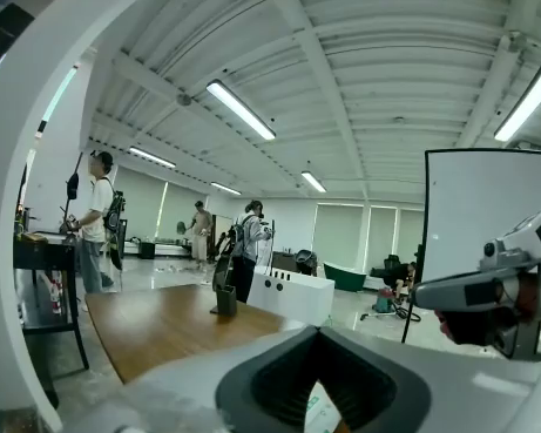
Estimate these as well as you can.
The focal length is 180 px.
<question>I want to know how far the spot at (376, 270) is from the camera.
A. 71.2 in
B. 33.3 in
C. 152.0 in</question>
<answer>C. 152.0 in</answer>
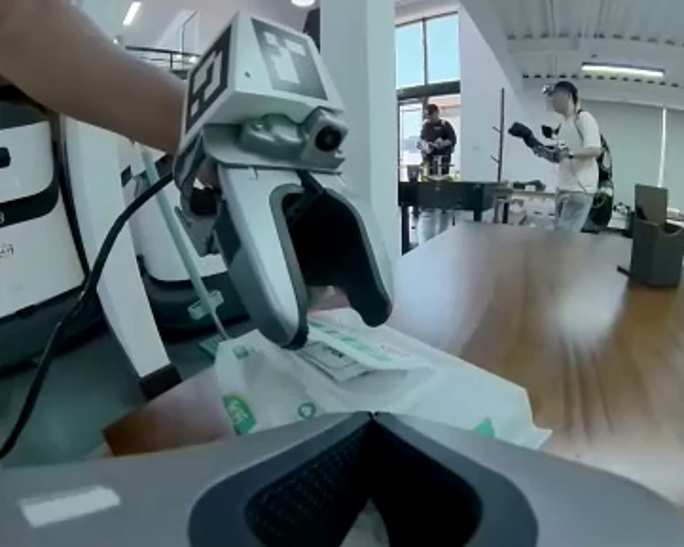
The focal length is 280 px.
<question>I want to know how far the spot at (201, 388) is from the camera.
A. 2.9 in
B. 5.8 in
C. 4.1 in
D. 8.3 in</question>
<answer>D. 8.3 in</answer>
